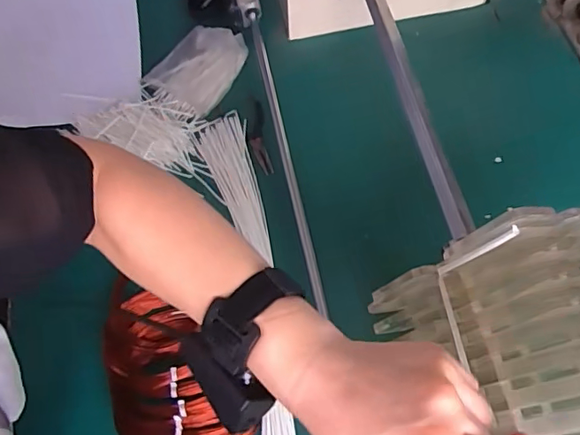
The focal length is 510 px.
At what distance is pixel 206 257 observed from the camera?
30.9 cm

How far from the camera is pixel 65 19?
902 mm

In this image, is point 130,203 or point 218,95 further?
point 218,95

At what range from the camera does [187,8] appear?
2.672 feet

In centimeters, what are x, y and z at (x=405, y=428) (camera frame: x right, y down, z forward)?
(5.5, 10.1, 24.4)

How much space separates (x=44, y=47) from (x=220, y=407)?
0.835 meters

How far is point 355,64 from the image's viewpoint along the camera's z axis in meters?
0.738

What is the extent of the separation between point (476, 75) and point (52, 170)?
0.628 meters

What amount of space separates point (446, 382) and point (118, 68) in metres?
0.882

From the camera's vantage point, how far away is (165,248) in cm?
30.9

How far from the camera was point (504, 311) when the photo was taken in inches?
14.27

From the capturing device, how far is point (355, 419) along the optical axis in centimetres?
25.8

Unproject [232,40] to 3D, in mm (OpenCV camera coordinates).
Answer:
(-82, -255, 731)

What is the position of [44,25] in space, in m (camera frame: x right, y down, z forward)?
(-0.435, -0.341, 0.900)

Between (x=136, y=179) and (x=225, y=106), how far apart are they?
40.4 centimetres

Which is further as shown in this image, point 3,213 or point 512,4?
point 512,4

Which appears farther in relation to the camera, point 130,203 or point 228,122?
point 228,122

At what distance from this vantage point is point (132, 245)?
1.031 feet

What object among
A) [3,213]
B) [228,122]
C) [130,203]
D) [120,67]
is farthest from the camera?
[120,67]

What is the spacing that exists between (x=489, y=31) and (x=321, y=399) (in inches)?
27.17

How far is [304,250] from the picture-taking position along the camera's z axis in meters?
0.664

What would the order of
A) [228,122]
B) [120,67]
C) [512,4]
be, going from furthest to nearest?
[120,67] → [512,4] → [228,122]

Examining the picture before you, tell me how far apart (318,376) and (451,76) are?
604 millimetres
